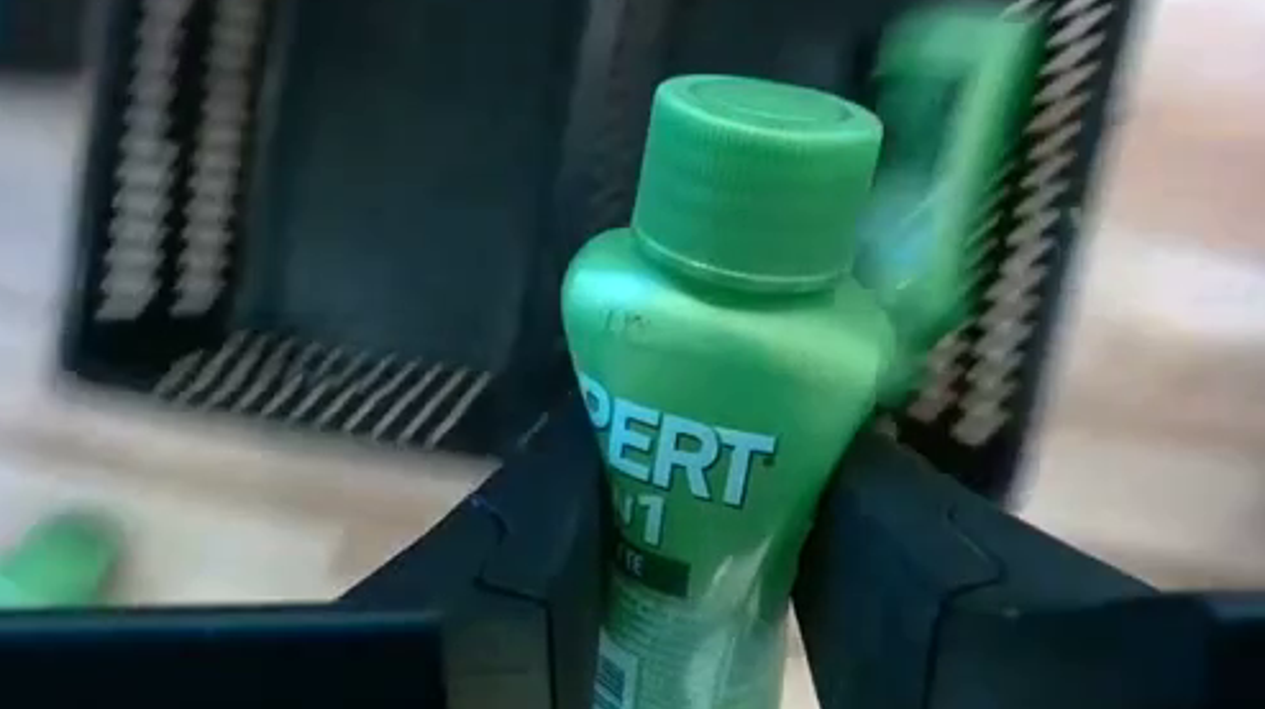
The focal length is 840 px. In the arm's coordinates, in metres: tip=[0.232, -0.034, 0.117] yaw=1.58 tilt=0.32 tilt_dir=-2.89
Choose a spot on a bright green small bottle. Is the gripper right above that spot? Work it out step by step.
Bright green small bottle: at (728, 334)
Spot straight below the gripper: (704, 438)
Error right in the image ≈ 0.001 m
Error up in the image ≈ 0.016 m
Image right, in the arm's axes = (cos(yaw), sin(yaw)) = (cos(1.58), sin(1.58)) = (-0.009, 1.000)
Image up, in the arm's axes = (-sin(yaw), cos(yaw)) = (-1.000, -0.009)
Move = error right × image right + error up × image up = 0.001 × (-0.009, 1.000) + 0.016 × (-1.000, -0.009) = (-0.016, 0.001) m
New position = tip + move = (0.232, -0.034) + (-0.016, 0.001) = (0.216, -0.033) m
Distance to move = √((-0.016)² + 0.001²) = 0.016 m
Lined up (within 0.02 m)? 0.016 < 0.02, so yes
